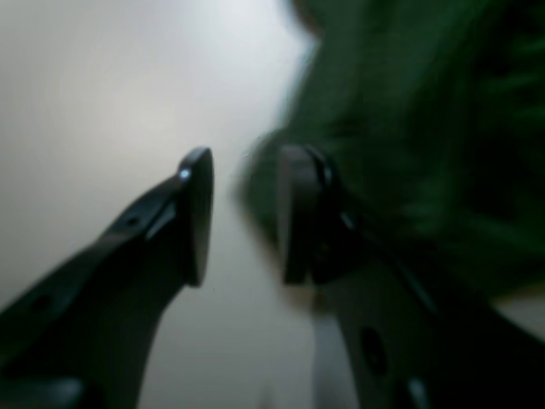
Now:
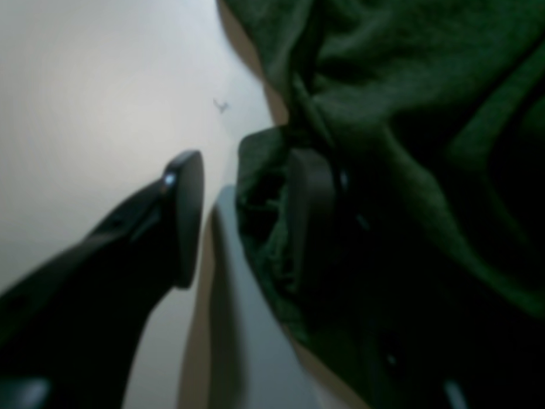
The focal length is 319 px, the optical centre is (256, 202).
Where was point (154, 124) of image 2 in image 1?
[276, 81]
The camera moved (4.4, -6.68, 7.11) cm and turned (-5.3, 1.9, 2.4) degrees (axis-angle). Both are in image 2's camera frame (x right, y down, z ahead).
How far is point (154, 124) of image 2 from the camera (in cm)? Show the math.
In image 1: (276, 81)
Lens distortion: small
Without the rotation = (276, 81) rotated by (5.3, -1.9, -2.4) degrees = (260, 46)
Disparity in x = 260 - 154 = 106 px
Pixels from centre = 260 - 256 = 4 px
Depth = (focal length * move right - pixels from centre * move ahead) / disparity = (319 * 4.4 - 4 * 7.11) / 106 = (1403.6 - 28.44) / 106 = 1375.16 / 106 = 13.0 cm
